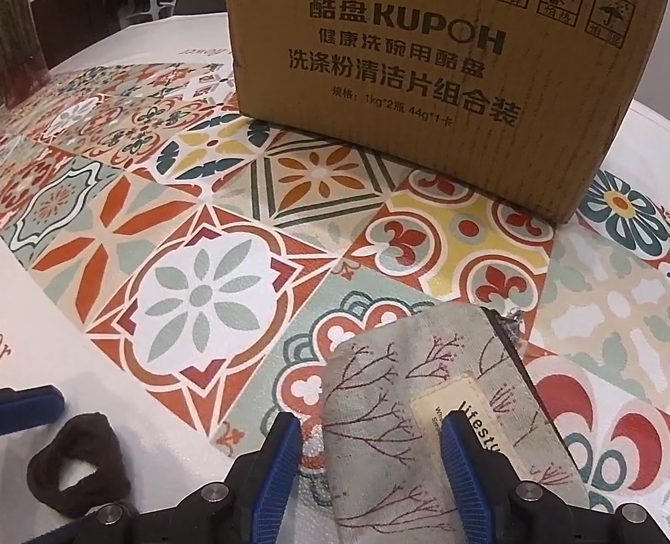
Which has the larger depth value, the spot at [123, 142] or the grey fabric pouch seen at [389, 391]? Answer in a sentence.
Of the spot at [123, 142] and the grey fabric pouch seen at [389, 391], the camera is farther from the spot at [123, 142].
Depth reading at the spot at [455, 485]? Answer in a sentence.
The range from the camera to the spot at [455, 485] is 8.8 centimetres.
What is the distance between the spot at [115, 223] and the spot at [455, 485], measured point to point? Answer in a sentence.
As the crow flies, the spot at [115, 223] to the spot at [455, 485] is 22.2 centimetres.
What distance is the cardboard box seen at [425, 59] from the camera at? Answer in a sentence.
The distance between the lens and the cardboard box seen at [425, 59] is 15.8 centimetres.
Distance between the spot at [416, 471] and the cardboard box seen at [425, 59] please
Answer in a sentence.
The spot at [416, 471] and the cardboard box seen at [425, 59] are 17.7 centimetres apart.
Estimate depth: the spot at [115, 223]. Use a full sentence.
The camera's distance to the spot at [115, 223] comes out to 19.9 centimetres.
So how far away from us is the spot at [410, 518] in this picture? Answer in a sentence.
The distance from the camera to the spot at [410, 518] is 8.8 centimetres.
